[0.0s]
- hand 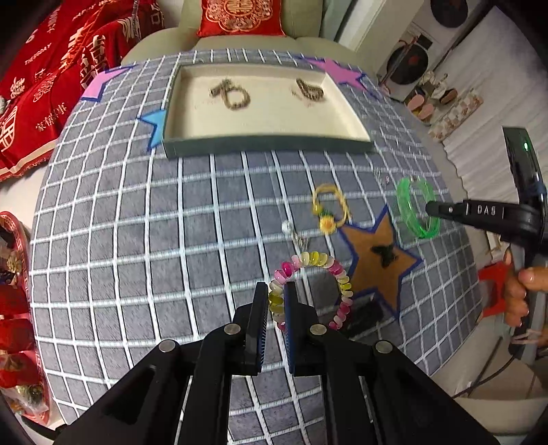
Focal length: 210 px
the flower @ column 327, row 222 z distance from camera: 23.5 cm
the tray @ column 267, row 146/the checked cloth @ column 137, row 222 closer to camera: the checked cloth
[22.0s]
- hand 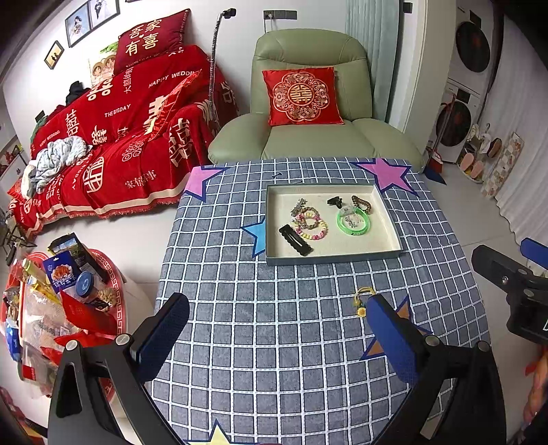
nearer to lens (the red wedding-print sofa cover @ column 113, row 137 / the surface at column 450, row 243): the surface at column 450, row 243
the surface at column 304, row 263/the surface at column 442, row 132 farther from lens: the surface at column 442, row 132
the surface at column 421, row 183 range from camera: 56.5 cm
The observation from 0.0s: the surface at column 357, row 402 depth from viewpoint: 4.0 cm
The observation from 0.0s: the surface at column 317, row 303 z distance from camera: 20.6 cm
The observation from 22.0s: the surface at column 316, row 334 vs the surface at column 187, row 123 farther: the surface at column 187, row 123
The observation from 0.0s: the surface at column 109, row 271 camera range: 16.4 cm
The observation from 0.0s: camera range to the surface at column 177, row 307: 17.3 cm
